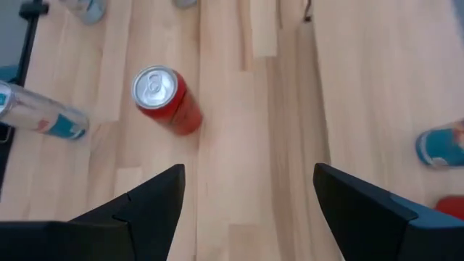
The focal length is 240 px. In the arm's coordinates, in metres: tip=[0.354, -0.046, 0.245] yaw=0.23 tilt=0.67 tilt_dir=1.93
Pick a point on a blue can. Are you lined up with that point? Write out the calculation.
Blue can: at (440, 141)
Where the gripper would land, going straight down: (254, 194)
Gap right in the image ≈ 0.208 m
Gap up in the image ≈ 0.053 m
Image right, in the arm's axes = (cos(yaw), sin(yaw)) = (cos(0.23), sin(0.23)) = (0.974, 0.228)
Image up, in the arm's axes = (-sin(yaw), cos(yaw)) = (-0.228, 0.974)
Move = gap right × image right + gap up × image up = 0.208 × (0.974, 0.228) + 0.053 × (-0.228, 0.974) = (0.191, 0.099) m
New position = tip + move = (0.354, -0.046) + (0.191, 0.099) = (0.545, 0.053) m
Length of the move = √(0.191² + 0.099²) = 0.215 m
Lined up (within 0.02 m)? 0.215 ≥ 0.02, so no
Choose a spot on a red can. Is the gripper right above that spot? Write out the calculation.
Red can: at (163, 98)
Where the gripper would land, going straight down: (254, 194)
Gap right in the image ≈ -0.100 m
Gap up in the image ≈ 0.100 m
Image right, in the arm's axes = (cos(yaw), sin(yaw)) = (cos(0.23), sin(0.23)) = (0.974, 0.228)
Image up, in the arm's axes = (-sin(yaw), cos(yaw)) = (-0.228, 0.974)
Move = gap right × image right + gap up × image up = -0.100 × (0.974, 0.228) + 0.100 × (-0.228, 0.974) = (-0.120, 0.075) m
New position = tip + move = (0.354, -0.046) + (-0.120, 0.075) = (0.234, 0.029) m
Length of the move = √((-0.120)² + 0.075²) = 0.142 m
Lined up (within 0.02 m)? 0.142 ≥ 0.02, so no
